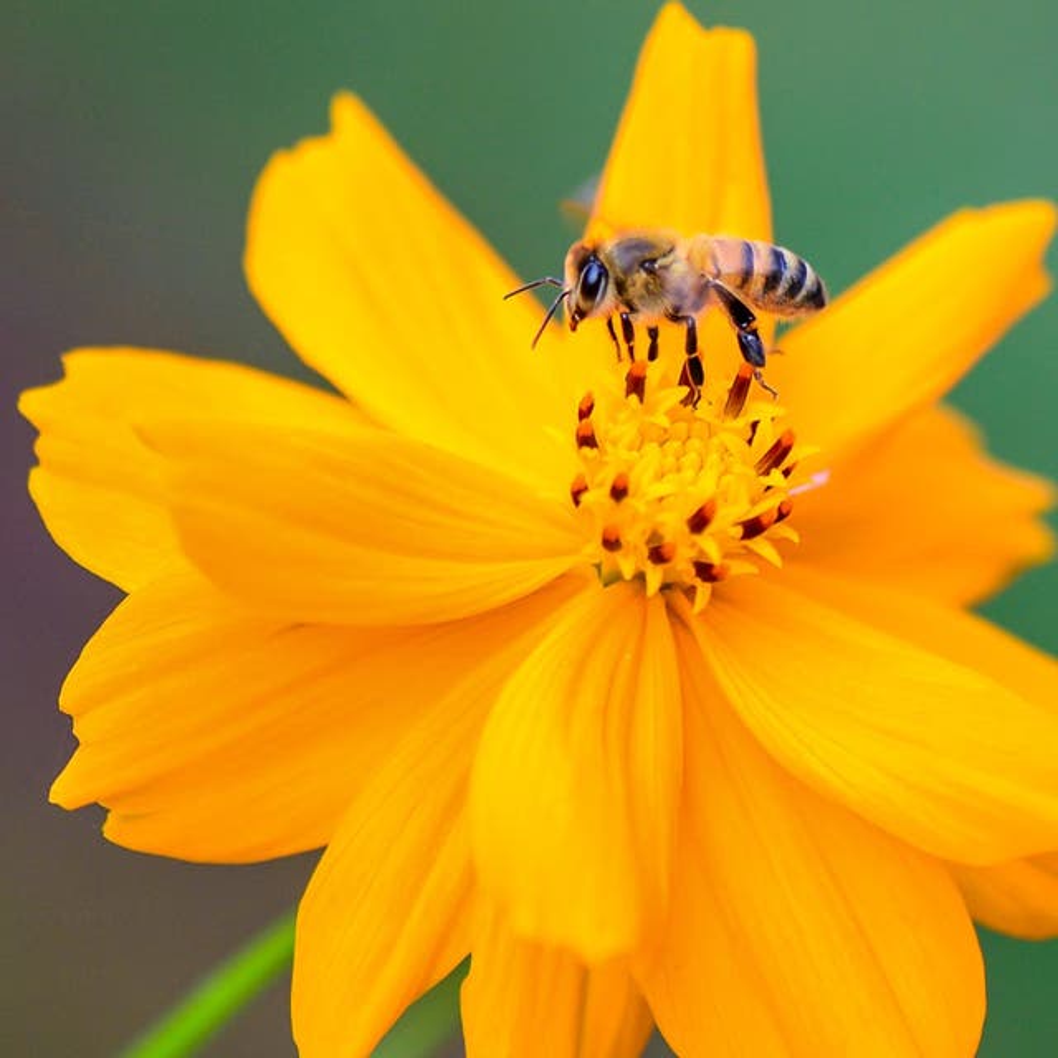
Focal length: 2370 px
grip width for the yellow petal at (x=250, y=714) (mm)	10
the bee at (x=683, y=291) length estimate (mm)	12
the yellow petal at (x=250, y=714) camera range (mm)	83
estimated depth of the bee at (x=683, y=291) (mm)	92
